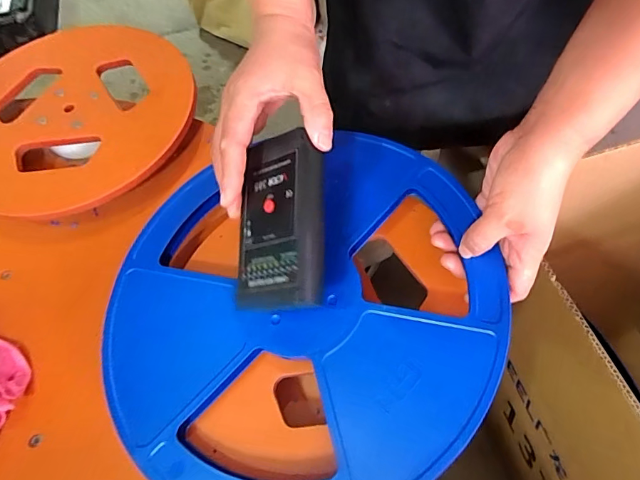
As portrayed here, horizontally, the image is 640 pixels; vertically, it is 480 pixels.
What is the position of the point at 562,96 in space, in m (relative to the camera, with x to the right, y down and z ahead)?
(0.166, -0.098, 0.273)

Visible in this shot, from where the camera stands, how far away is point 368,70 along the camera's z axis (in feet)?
1.756

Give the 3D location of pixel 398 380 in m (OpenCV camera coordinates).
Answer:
(0.059, 0.105, 0.311)

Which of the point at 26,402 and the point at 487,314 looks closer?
the point at 487,314

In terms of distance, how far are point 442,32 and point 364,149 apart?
0.621 ft

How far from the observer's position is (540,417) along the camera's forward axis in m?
0.470

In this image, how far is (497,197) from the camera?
294 mm

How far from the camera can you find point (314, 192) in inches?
12.65

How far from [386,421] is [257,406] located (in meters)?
0.106

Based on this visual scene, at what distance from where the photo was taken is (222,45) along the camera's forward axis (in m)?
1.295

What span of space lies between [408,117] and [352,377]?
1.278ft

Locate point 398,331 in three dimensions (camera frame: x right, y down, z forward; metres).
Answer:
(0.063, 0.071, 0.326)

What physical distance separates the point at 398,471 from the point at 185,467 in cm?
15.2

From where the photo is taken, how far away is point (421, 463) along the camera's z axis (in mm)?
283

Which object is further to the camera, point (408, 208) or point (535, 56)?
point (535, 56)

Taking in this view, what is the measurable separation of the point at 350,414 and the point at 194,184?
9.96 inches

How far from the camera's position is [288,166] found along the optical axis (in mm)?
325

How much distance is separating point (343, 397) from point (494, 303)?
134mm

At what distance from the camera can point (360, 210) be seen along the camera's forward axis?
1.240 feet

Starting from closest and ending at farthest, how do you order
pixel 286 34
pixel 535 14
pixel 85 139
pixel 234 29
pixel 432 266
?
pixel 286 34 < pixel 432 266 < pixel 535 14 < pixel 85 139 < pixel 234 29

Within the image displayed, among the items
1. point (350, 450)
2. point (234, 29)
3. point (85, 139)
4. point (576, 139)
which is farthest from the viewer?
point (234, 29)

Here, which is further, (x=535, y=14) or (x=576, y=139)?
(x=535, y=14)

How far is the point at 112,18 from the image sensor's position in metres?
1.408
